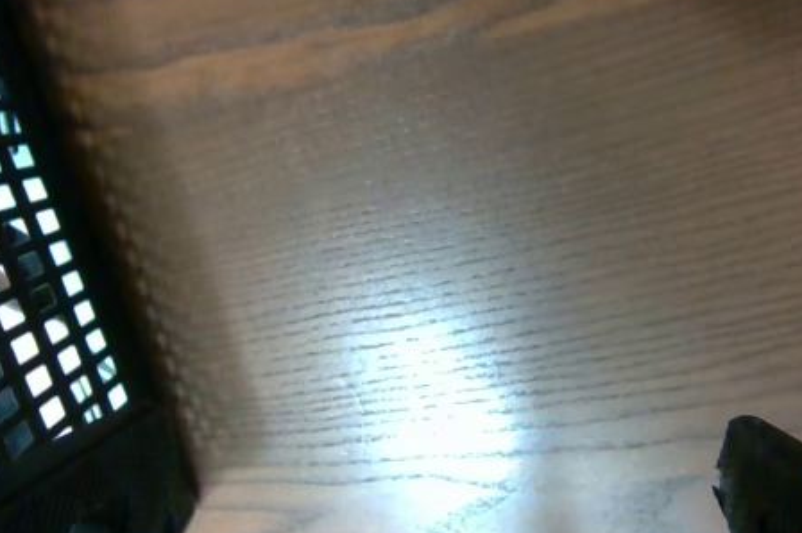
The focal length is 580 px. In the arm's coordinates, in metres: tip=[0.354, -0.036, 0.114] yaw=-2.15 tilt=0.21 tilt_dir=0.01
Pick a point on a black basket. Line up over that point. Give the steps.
Black basket: at (0, 501)
Where the gripper would land: (483, 250)
Error right in the picture ≈ -0.047 m
Error up in the picture ≈ 0.012 m, ignoring height (the point only appears below the landing spot because of the viewpoint)
Picture right, in the arm's axes = (cos(yaw), sin(yaw)) = (cos(-2.15), sin(-2.15)) = (-0.547, -0.837)
Picture up, in the arm's axes = (-sin(yaw), cos(yaw)) = (0.837, -0.547)
Move = error right * picture right + error up * picture up = -0.047 * (-0.547, -0.837) + 0.012 * (0.837, -0.547) = (0.036, 0.033) m
Target = tip + move = (0.354, -0.036) + (0.036, 0.033) = (0.390, -0.003) m
Distance to move = sqrt(0.036^2 + 0.033^2) = 0.049 m
Already lined up (within 0.02 m)? 0.049 >= 0.02, so no
